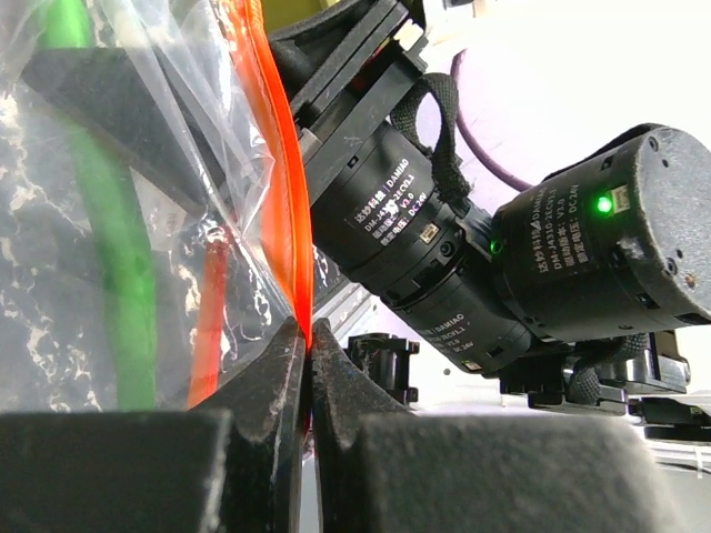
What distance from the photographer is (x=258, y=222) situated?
15.2cm

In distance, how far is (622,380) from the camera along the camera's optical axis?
0.221 meters

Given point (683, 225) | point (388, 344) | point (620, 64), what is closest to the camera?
point (683, 225)

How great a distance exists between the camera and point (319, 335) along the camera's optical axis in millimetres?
126

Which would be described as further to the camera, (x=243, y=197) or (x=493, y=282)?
(x=493, y=282)

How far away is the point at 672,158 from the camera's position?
0.142 m

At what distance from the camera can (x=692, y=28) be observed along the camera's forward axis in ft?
1.914

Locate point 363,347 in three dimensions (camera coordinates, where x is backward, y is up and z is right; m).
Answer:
(-0.506, -0.084, 0.008)

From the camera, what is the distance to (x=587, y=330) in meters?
0.170

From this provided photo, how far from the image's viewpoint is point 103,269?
12.44 inches

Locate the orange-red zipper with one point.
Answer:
(292, 221)

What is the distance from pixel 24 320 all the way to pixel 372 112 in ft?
0.781

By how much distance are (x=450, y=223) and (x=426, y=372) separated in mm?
332

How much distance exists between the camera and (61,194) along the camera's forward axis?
291 mm

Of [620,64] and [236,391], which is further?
[620,64]

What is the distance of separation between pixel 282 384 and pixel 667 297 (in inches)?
4.14

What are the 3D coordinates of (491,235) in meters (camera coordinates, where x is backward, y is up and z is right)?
(-0.183, 0.011, 0.050)

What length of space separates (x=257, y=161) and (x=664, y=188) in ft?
0.386
